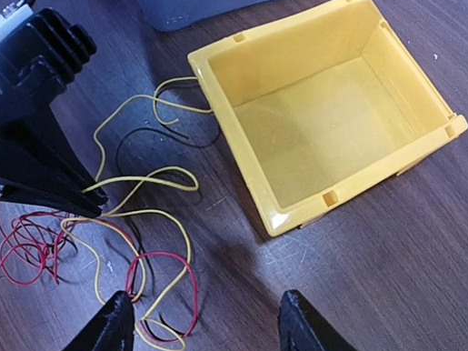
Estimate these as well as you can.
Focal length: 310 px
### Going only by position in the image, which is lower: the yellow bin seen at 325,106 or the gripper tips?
the gripper tips

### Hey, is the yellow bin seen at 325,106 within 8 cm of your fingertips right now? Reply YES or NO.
NO

